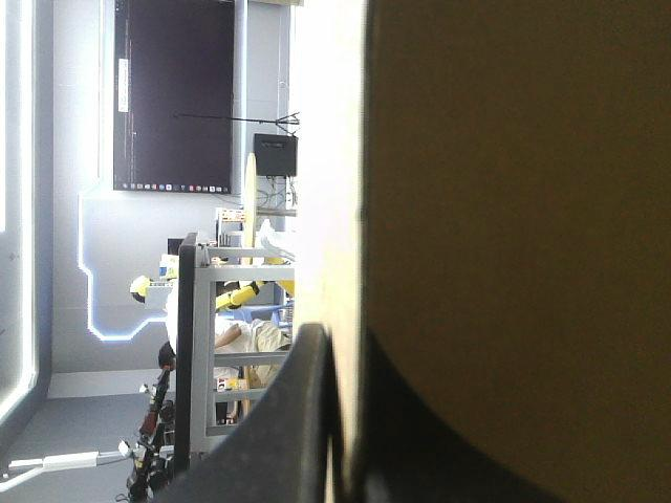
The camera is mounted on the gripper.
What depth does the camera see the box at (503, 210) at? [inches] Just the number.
3.4
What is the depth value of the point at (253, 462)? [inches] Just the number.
2.6
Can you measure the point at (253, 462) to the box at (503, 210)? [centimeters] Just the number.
5.5
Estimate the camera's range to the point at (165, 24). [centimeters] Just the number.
488.6
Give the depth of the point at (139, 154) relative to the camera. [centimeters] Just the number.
491.4
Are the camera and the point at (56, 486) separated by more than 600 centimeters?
No
